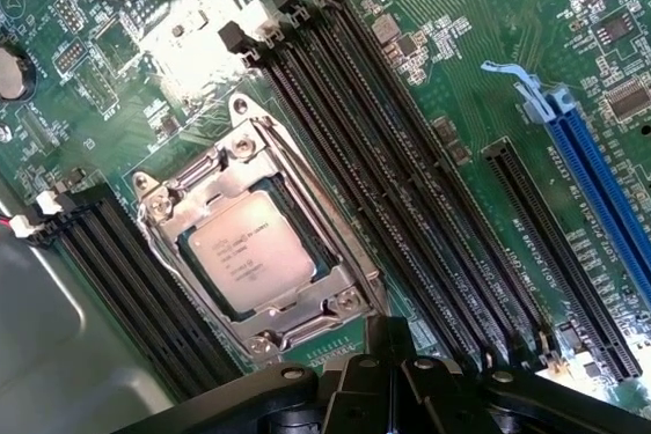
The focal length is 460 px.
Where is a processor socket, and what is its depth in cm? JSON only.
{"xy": [247, 227], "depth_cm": 17.1}
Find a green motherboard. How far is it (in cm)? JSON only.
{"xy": [138, 76], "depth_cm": 17.3}
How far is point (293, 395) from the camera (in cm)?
10.0
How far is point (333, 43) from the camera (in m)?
0.147
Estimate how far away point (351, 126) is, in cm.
15.3
